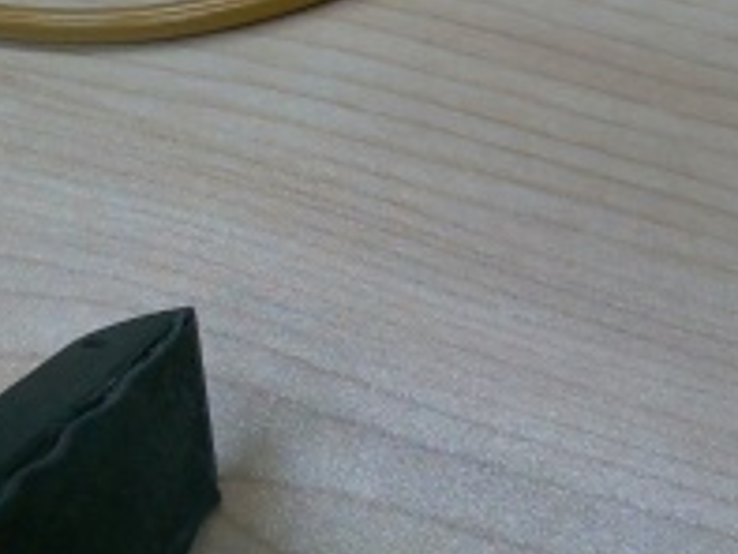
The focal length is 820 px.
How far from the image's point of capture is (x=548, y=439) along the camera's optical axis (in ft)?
0.397

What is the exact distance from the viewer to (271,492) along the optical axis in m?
0.128

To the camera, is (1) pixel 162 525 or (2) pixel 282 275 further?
(2) pixel 282 275

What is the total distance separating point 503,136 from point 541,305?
0.111 ft

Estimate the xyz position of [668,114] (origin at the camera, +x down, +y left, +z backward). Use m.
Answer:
(-0.030, -0.054, -0.140)

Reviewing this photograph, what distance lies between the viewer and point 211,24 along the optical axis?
0.169 m

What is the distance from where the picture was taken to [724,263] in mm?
126

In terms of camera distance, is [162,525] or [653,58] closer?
[162,525]

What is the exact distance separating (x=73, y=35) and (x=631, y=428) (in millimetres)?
132

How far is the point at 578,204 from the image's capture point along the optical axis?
0.448ft

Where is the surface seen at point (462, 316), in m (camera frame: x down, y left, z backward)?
(0.006, -0.016, -0.133)

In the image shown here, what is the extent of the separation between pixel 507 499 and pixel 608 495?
0.049 feet

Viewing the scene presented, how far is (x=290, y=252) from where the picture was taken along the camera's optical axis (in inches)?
5.72

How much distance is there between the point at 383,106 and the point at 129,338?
0.264 ft

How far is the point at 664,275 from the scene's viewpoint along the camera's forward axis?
12.7 centimetres

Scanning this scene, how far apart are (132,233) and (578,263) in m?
0.078

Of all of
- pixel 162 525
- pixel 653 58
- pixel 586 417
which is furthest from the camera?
pixel 653 58

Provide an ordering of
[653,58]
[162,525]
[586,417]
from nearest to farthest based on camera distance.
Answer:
[162,525]
[586,417]
[653,58]

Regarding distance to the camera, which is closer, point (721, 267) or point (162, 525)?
point (162, 525)

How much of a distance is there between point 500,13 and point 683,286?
6.7cm

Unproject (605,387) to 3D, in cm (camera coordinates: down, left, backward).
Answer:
(1.7, -3.7, -12.2)

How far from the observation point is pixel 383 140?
15.1cm

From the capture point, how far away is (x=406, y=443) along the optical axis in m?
0.126
